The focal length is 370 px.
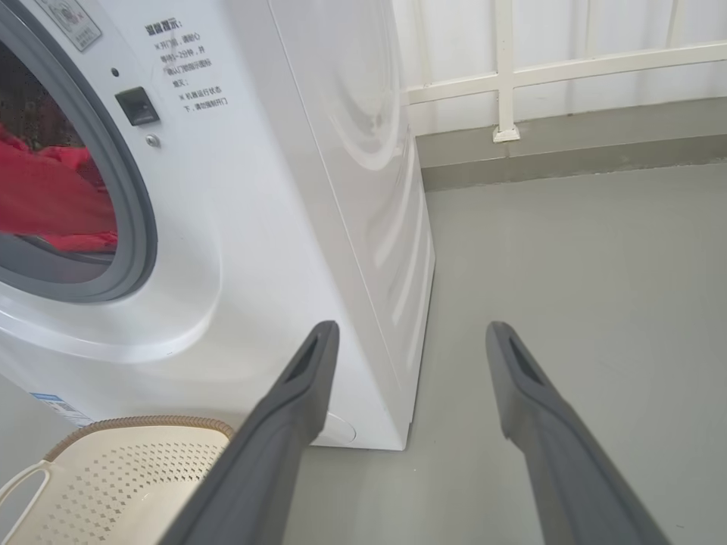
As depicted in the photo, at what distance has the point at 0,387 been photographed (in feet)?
2.85

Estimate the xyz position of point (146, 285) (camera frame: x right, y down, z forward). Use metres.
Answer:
(-0.211, 0.013, 0.383)

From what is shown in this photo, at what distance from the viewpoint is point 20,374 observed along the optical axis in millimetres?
550

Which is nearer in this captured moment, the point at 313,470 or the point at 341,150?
the point at 341,150

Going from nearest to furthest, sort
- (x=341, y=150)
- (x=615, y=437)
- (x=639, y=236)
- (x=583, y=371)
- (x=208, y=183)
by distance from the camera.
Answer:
(x=208, y=183) < (x=341, y=150) < (x=615, y=437) < (x=583, y=371) < (x=639, y=236)

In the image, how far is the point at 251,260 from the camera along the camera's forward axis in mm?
296

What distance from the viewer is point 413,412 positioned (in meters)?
0.52

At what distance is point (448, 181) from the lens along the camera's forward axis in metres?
0.95

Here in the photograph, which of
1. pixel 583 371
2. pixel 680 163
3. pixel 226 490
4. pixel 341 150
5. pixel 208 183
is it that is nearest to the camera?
pixel 226 490

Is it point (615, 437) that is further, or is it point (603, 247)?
point (603, 247)

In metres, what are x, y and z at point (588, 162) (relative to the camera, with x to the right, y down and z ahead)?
(0.538, -0.263, 0.834)

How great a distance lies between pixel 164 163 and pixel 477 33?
85.6cm

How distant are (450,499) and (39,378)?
1.881 ft

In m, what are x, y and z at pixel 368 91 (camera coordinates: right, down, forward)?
(0.006, -0.186, 0.384)

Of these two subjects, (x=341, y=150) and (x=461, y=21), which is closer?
(x=341, y=150)

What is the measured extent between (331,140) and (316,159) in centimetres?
3.3

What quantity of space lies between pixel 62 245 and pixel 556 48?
3.399 ft

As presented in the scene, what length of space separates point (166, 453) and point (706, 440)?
668mm

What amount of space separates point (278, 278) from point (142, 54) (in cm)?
16.4

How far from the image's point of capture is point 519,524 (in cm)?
37.8

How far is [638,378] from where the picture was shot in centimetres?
45.4

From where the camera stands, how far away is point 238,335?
368 millimetres

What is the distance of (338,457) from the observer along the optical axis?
504 millimetres
